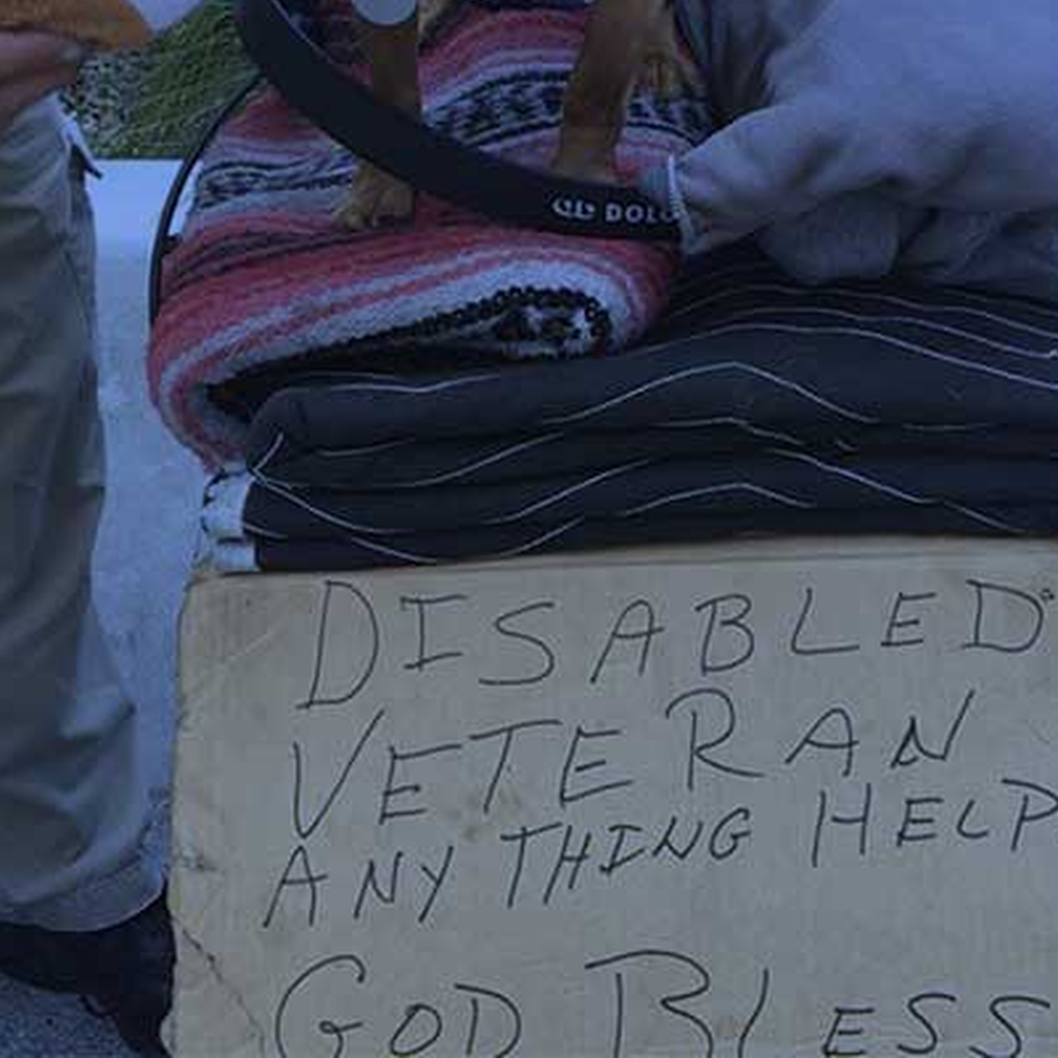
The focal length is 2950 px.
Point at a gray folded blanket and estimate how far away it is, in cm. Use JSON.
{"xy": [977, 88], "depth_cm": 135.7}
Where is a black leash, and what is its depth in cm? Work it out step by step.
Position in the image: (368, 117)
Endpoints: (236, 11), (675, 239)
Size in pixels = √((675 − 236)² + (239 − 11)²) = 495 px
Actual size ≈ 24.1 cm
Distance = focal length × actual size / size in pixels = 2950 × 24.1 / 495 = 143.6 cm
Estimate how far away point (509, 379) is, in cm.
135.9
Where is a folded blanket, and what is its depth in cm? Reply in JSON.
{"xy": [720, 432], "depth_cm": 136.4}
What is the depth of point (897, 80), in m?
1.369
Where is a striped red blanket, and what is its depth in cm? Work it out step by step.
Position in the image: (398, 276)
Endpoints: (149, 355), (699, 101)
Size in pixels = √((699 − 149)² + (355 − 101)²) = 606 px
Actual size ≈ 29.7 cm
Distance = focal length × actual size / size in pixels = 2950 × 29.7 / 606 = 144.6 cm
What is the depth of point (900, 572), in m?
1.369
